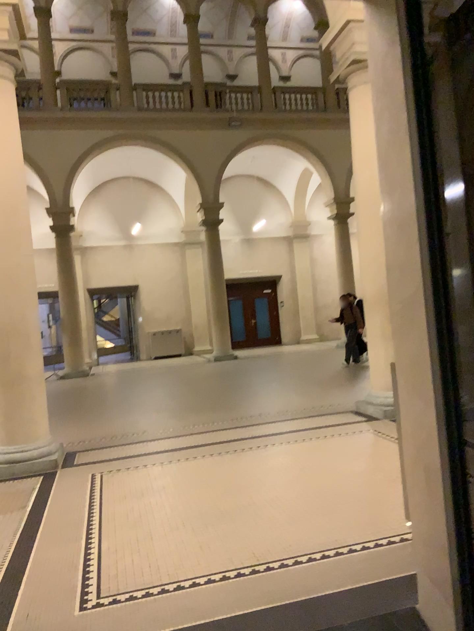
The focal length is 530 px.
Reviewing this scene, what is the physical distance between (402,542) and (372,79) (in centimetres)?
235

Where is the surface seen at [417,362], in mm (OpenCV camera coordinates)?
(754, 224, 2186)

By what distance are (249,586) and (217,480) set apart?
1634 mm

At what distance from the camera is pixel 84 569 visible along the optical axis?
9.47ft

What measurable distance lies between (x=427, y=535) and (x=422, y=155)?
68.9 inches

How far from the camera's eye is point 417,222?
5.16ft

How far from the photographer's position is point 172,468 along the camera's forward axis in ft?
15.2

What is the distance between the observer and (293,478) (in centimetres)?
408

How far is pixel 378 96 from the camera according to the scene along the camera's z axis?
7.08ft

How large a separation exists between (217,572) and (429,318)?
1.91m

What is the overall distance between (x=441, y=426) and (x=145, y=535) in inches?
90.3

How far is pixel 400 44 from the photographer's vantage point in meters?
1.70

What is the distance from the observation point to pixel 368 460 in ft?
14.3

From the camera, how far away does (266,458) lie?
4.72 meters

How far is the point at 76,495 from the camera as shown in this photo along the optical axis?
4.10 metres

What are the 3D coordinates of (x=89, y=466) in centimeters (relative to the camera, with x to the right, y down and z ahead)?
(-137, 147, 490)

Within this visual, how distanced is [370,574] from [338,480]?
1356 mm

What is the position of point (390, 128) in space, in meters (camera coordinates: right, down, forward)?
(0.61, -0.71, 2.07)
